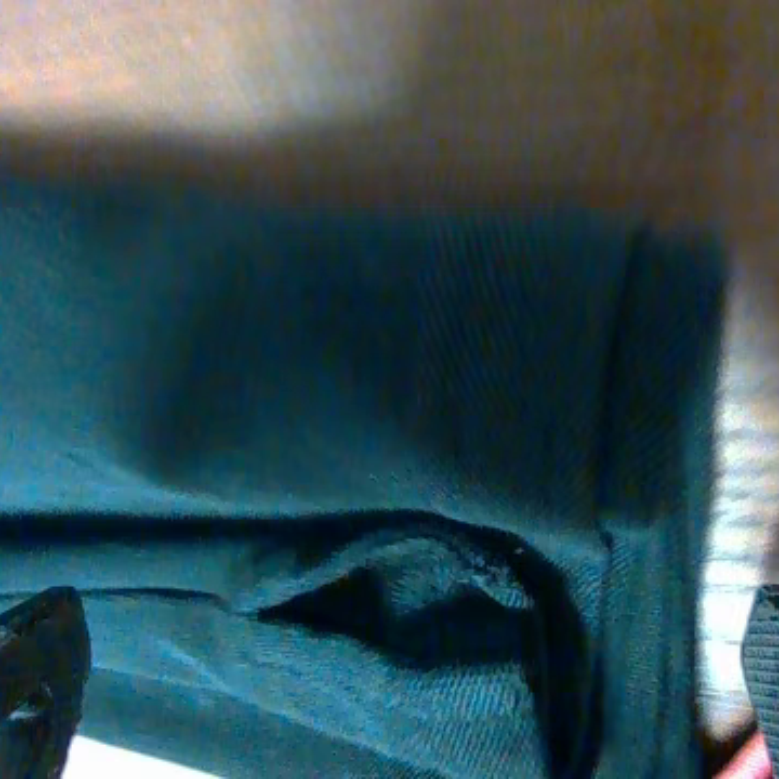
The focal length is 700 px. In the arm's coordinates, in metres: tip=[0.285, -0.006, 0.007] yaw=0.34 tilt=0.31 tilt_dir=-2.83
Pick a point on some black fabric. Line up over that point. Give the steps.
Black fabric: at (323, 429)
Spot straight below the gripper: (440, 576)
Gap right in the picture ≈ -0.019 m
Gap up in the picture ≈ 0.021 m
Picture right, in the arm's axes = (cos(yaw), sin(yaw)) = (cos(0.34), sin(0.34)) = (0.943, 0.333)
Picture up, in the arm's axes = (-sin(yaw), cos(yaw)) = (-0.333, 0.943)
Move = gap right · picture right + gap up · picture up = -0.019 · (0.943, 0.333) + 0.021 · (-0.333, 0.943) = (-0.025, 0.013) m
New position = tip + move = (0.285, -0.006) + (-0.025, 0.013) = (0.260, 0.007) m
Length of the move = √((-0.025)² + 0.013²) = 0.028 m
Lined up before the move (within 0.02 m)? 0.028 ≥ 0.02, so no
